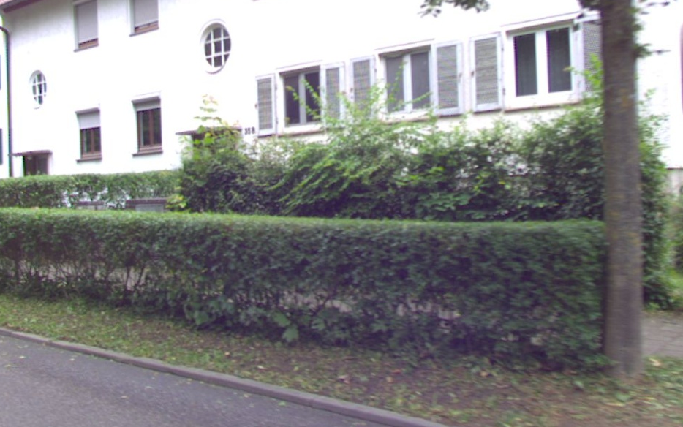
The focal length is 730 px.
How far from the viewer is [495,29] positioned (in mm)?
11723

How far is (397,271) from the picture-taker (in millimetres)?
5653

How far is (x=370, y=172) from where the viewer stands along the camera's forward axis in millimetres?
8918

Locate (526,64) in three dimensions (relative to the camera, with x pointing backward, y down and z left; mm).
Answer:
(-11853, -2314, -2939)

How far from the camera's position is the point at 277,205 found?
10511mm

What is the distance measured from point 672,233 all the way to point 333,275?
385cm

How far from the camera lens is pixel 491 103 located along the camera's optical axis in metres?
11.8

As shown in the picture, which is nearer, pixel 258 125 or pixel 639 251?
pixel 639 251

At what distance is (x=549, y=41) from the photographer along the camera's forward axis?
11477 millimetres

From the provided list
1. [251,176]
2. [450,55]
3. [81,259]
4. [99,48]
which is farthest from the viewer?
[99,48]

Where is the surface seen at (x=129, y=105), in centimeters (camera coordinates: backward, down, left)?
(-1733, -255, 520)

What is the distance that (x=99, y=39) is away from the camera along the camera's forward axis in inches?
707

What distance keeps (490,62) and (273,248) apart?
6806mm

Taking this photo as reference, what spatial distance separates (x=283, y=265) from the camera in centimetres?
615

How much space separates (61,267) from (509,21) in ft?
25.0

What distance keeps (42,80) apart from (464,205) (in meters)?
15.2

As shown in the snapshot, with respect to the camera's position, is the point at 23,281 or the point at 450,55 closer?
the point at 23,281

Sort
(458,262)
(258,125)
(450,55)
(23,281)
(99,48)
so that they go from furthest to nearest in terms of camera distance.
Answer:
(99,48)
(258,125)
(450,55)
(23,281)
(458,262)

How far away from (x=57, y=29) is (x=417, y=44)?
11.3 m

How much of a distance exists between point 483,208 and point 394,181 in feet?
3.99

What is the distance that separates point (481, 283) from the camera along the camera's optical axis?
5823 mm

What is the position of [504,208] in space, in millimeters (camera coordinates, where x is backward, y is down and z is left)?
(-8721, -64, -1877)

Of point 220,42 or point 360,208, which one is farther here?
point 220,42
